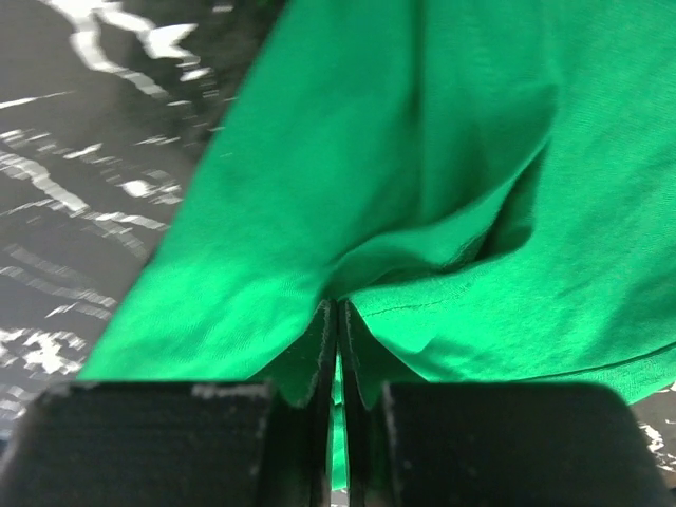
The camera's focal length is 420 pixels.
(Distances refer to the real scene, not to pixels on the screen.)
* **distance from the spot at (632, 358) to the spot at (358, 48):** 0.16 m
* **the spot at (82, 369) → the spot at (204, 82) length:** 0.20 m
* **sensor-to-spot at (358, 48) distance:** 0.11 m
